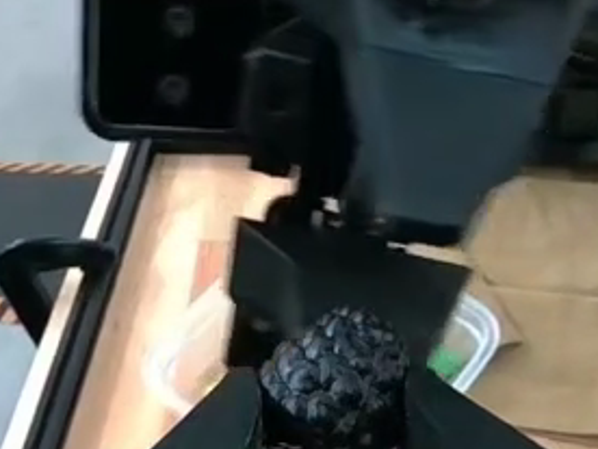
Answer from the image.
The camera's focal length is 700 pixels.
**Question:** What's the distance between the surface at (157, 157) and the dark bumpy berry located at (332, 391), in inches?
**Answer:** 22.5

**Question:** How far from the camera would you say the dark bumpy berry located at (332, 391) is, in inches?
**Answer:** 4.0

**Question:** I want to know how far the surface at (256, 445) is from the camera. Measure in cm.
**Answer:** 8.0

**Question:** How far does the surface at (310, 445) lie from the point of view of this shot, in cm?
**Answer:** 10.0

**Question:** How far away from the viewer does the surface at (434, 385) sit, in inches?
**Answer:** 3.9

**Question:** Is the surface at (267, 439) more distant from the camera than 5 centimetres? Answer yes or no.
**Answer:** yes

